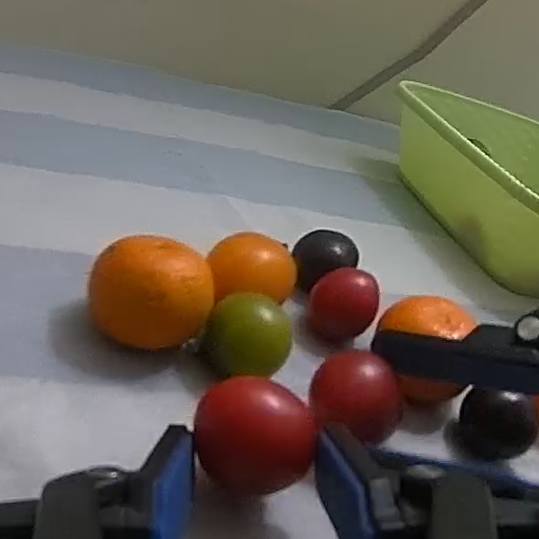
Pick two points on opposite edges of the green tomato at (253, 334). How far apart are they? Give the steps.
Physical size: about 2.7 cm
Edges: (201, 336), (293, 334)
Size in the image = sqrt((293 - 201)^2 + (336 - 334)^2) = 92 px
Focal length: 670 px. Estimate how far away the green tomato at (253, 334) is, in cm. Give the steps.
Depth = focal length * physical size / size in the image = 670 * 2.7 / 92 = 19.7 cm
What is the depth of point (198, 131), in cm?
36.1
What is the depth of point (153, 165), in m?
0.306
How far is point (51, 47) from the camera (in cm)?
41.1
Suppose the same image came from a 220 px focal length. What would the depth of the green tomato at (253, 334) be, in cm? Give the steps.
Depth = focal length * physical size / size in the image = 220 * 2.7 / 92 = 6.5 cm
